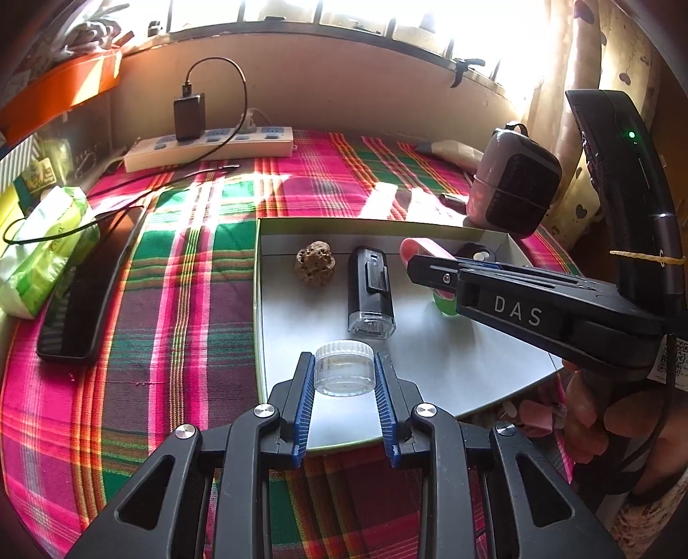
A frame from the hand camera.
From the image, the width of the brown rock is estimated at 3 cm.
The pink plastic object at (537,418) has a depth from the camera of 12 cm.
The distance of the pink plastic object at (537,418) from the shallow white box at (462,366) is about 7 cm.
